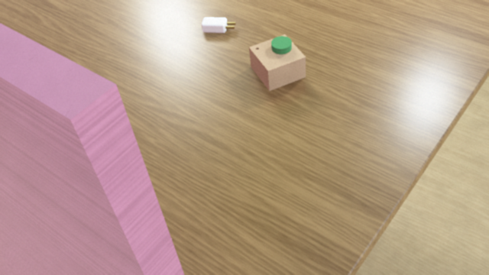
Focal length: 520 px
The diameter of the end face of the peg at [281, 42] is 3.6cm.
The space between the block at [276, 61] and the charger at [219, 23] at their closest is 11.4cm.
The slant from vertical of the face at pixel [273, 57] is 89 deg.
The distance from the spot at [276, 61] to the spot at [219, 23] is 19.5cm.
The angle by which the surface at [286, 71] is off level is 90 deg.
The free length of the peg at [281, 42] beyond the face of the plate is 1.3cm.
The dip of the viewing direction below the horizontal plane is 47 deg.
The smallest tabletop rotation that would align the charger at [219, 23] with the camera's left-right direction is 9 deg.
